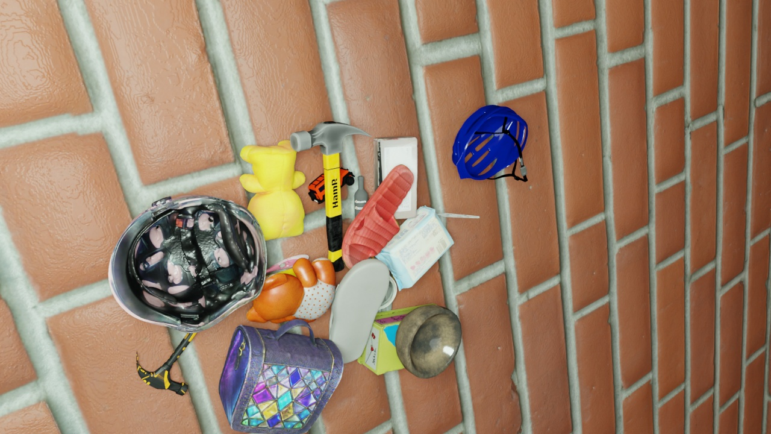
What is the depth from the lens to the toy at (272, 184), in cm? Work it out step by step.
Edges: (272, 145), (272, 239)
Actual span parallel to the image plane ≈ 18.1 cm
Span in pixels = 239 − 145 = 94 px
Focal length ≈ 550 px
Depth = focal length × actual span / span in pixels = 550 × 18.1 / 94 = 105.9 cm
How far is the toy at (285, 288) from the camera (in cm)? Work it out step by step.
Edges: (253, 300), (333, 300)
Actual span parallel to the image plane ≈ 15.9 cm
Span in pixels = 333 − 253 = 80 px
Depth = focal length × actual span / span in pixels = 550 × 15.9 / 80 = 109.3 cm
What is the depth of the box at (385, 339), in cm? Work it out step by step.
Edges: (397, 309), (378, 375)
Actual span parallel to the image plane ≈ 16.2 cm
Span in pixels = √((397 − 378)² + (375 − 309)²) = 69 px
Depth = focal length × actual span / span in pixels = 550 × 16.2 / 69 = 129.1 cm
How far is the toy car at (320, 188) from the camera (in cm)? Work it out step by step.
Edges: (310, 198), (352, 172)
Actual span parallel to the image plane ≈ 10.1 cm
Span in pixels = √((352 − 310)² + (198 − 172)²) = 49 px
Depth = focal length × actual span / span in pixels = 550 × 10.1 / 49 = 113.4 cm
